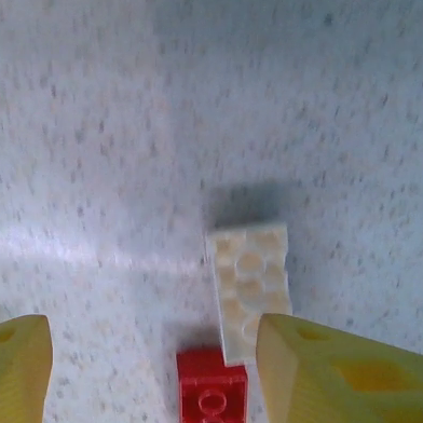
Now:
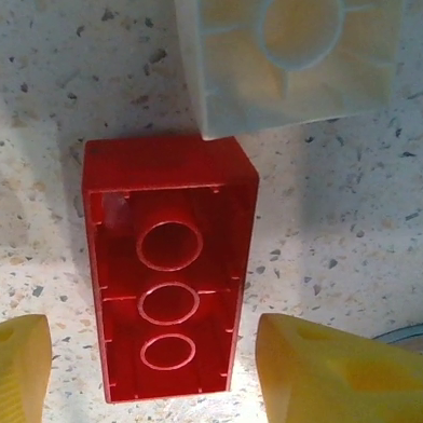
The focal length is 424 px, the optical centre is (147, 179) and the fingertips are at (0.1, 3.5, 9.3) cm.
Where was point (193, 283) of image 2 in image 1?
[224, 419]
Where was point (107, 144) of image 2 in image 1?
[186, 354]
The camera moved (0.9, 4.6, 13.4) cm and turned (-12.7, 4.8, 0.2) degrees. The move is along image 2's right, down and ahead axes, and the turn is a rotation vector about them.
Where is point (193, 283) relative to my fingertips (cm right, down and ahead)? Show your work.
In image 1: (224, 419)
Lens distortion: small, but there's too little parallax to triangulate reliably
Depth ≈ 9.0 cm
Right of the camera = (x − centre x) × depth ÷ focal length = (193 − 147) × 9.0 ÷ 424 = 1.0 cm
Down from the camera = (y − centre y) × depth ÷ focal length = (283 − 179) × 9.0 ÷ 424 = 2.2 cm
Offset = (right, down, depth) − fingertips = (1.0, 2.2, 9.0) − (0.1, 3.5, 9.3) = (0.9, -1.3, -0.3) cm
Is that point where the fingertips would close? maybe
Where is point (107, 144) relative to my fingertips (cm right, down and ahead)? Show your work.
In image 1: (186, 354)
Lens distortion: small
Without the rotation = (186, 354) rotated by (12.7, -4.8, -0.2) degrees = (149, 251)
Shift in y = 251 − 144 = 107 px
Pixels from centre = 251 − 179 = 72 px
Depth = (focal length × move down − pixels from centre × move ahead) ÷ shift = (424 × 4.6 − 72 × 13.4) ÷ 107 = (1950.4 − 964.8) ÷ 107 = 985.6 ÷ 107 = 9.2 cm
Right of the camera = (x − centre x) × depth ÷ focal length = (107 − 147) × 9.2 ÷ 424 = -0.9 cm
Down from the camera = (y − centre y) × depth ÷ focal length = (144 − 179) × 9.2 ÷ 424 = -0.8 cm
Offset = (right, down, depth) − fingertips = (-0.9, -0.8, 9.2) − (0.1, 3.5, 9.3) = (-1.0, -4.3, -0.1) cm
Is that point where the fingertips would close? no
